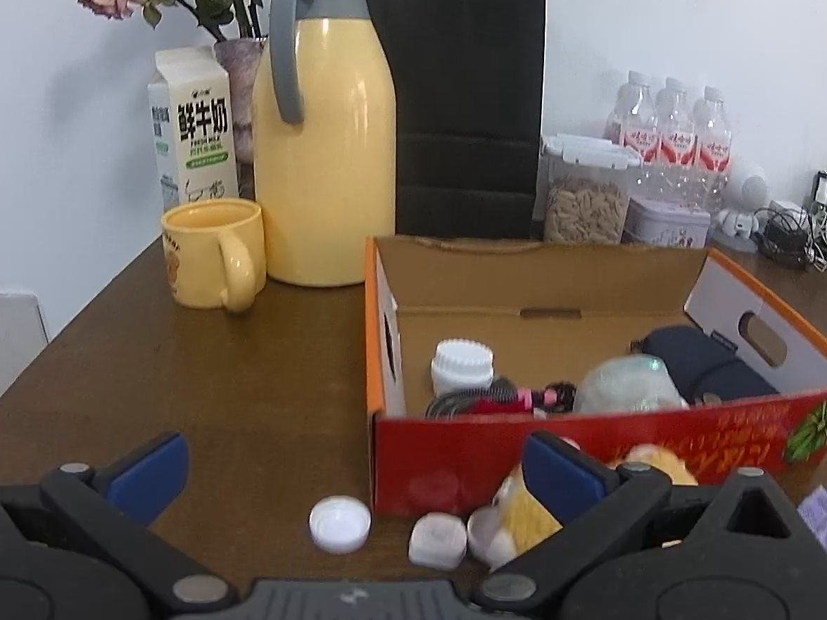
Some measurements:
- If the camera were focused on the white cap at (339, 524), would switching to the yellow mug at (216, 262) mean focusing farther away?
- yes
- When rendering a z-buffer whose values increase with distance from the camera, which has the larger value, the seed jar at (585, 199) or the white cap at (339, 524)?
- the seed jar
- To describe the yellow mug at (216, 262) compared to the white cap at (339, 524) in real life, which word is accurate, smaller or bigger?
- bigger
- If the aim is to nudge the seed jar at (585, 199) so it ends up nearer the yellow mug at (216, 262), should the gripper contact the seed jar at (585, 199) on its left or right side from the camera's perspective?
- right
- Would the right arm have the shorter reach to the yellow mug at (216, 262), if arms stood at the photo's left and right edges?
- no
